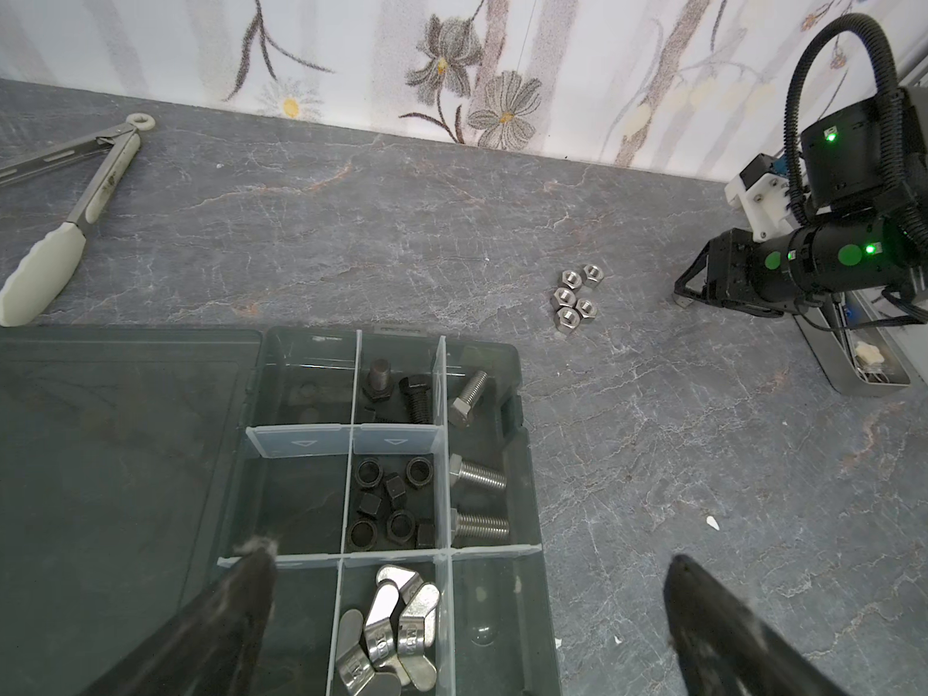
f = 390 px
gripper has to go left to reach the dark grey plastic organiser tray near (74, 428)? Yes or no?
Yes.
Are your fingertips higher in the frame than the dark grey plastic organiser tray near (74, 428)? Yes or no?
No.
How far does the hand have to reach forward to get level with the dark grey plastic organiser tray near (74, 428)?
~0.162 m.
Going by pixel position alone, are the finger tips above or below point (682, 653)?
Above.
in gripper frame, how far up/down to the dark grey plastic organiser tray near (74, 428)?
Down by 0.083 m.
